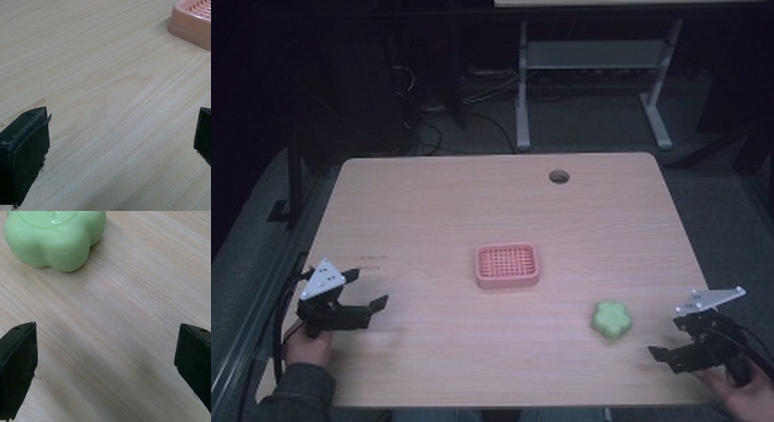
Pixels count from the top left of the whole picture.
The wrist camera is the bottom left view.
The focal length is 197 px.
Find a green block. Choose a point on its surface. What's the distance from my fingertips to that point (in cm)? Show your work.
Where the fingertips would meet: pixel (102, 330), depth ≈ 11.2 cm
Green block: pixel (57, 235), depth ≈ 11.0 cm
Forward = object depth - fingertip depth = 11.0 - 11.2 = -0.2 cm
Right of the fingertips ≈ -2.6 cm
Down from the fingertips ≈ -5.3 cm
Distance = sqrt(forward^2 + right^2 + down^2) = sqrt((-0.2)^2 + (-2.6)^2 + (-5.3)^2) = 5.9 cm
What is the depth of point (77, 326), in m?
0.131
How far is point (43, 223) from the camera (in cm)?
11.1
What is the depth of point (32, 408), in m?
0.119
